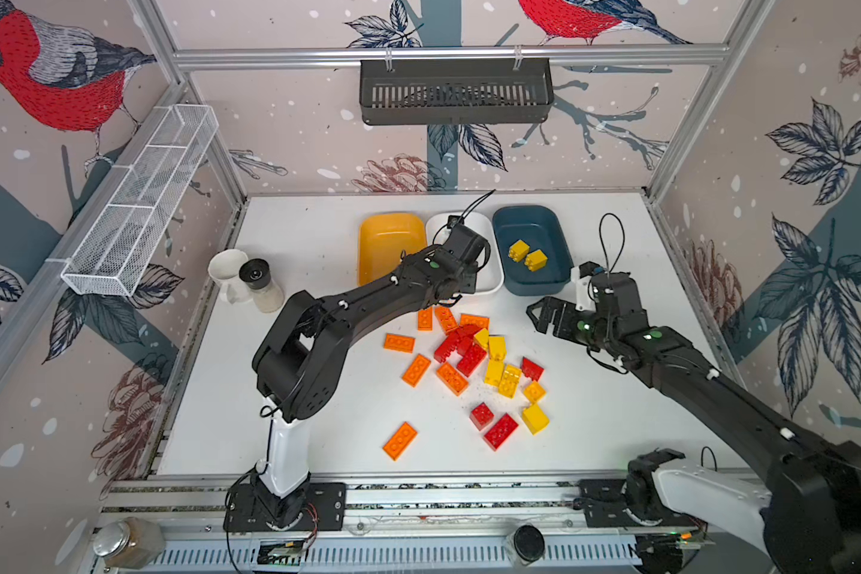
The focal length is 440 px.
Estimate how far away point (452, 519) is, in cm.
73.6
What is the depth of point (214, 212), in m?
1.169
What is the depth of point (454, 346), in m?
0.923
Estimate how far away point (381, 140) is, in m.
1.149
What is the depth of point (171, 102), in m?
0.922
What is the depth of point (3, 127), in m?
0.596
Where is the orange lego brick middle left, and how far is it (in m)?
(416, 368), 0.902 m
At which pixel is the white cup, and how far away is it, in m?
(224, 265), 0.960 m
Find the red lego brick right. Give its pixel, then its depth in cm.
(532, 370), 88.0 cm
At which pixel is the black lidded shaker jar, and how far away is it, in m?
(256, 271), 0.930 m
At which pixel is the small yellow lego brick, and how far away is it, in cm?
(535, 391), 86.9 cm
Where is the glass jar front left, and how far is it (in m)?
(129, 543), 0.637 m
